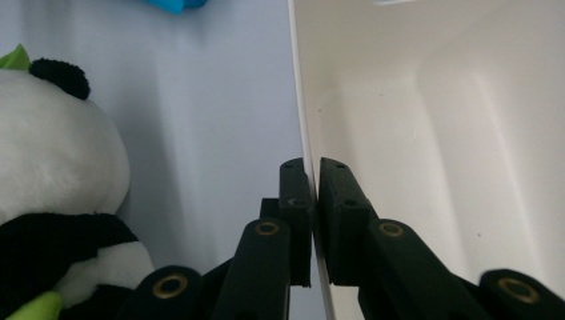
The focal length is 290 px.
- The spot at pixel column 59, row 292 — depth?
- 12.7 centimeters.
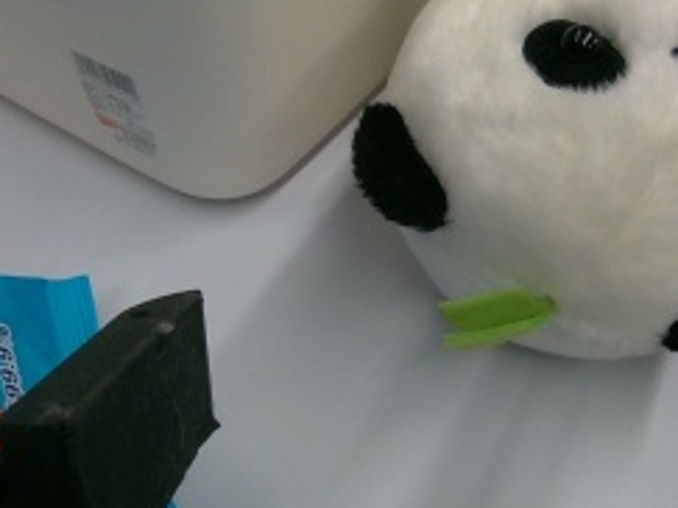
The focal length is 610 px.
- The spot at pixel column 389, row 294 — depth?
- 22.5 centimeters.
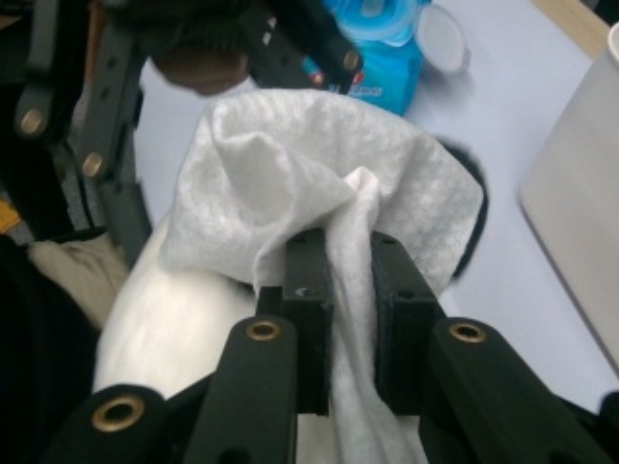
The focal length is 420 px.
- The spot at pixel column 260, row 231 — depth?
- 10.1 centimeters.
